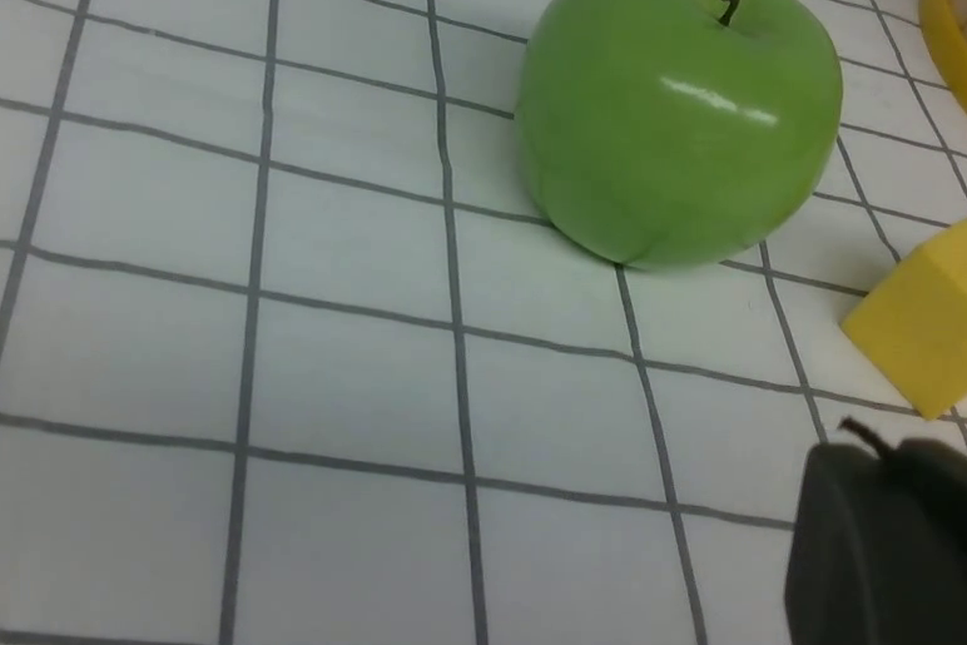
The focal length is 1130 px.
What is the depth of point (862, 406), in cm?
28.1
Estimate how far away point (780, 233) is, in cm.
31.9
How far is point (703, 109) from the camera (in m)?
0.240
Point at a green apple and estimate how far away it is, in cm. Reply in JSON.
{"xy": [679, 102], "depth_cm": 24.0}
